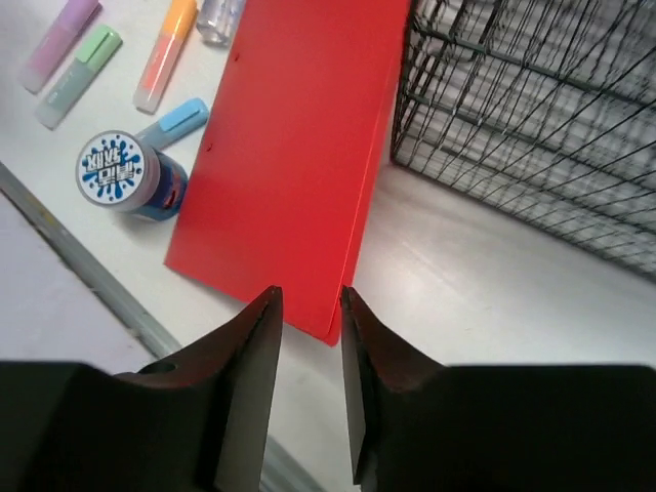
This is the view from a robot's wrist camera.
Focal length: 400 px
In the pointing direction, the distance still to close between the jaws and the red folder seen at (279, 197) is 10.1 centimetres.
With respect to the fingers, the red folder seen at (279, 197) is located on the left.
